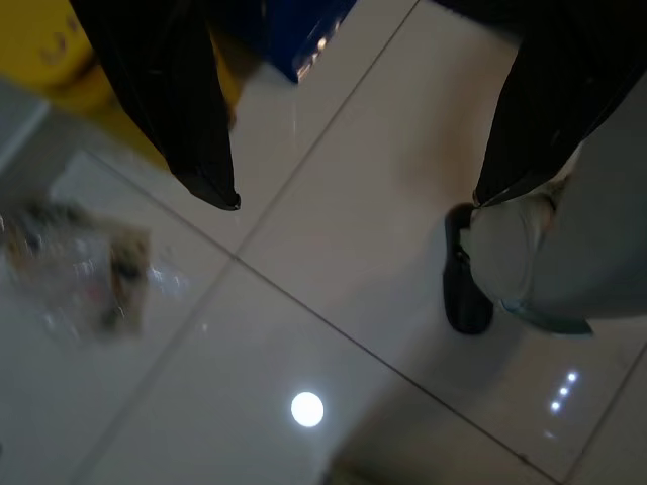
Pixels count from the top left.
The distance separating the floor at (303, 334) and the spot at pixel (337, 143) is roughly 0.309 meters.
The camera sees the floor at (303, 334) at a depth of 0.612 meters.
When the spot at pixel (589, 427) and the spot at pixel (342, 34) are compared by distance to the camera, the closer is the spot at pixel (589, 427).
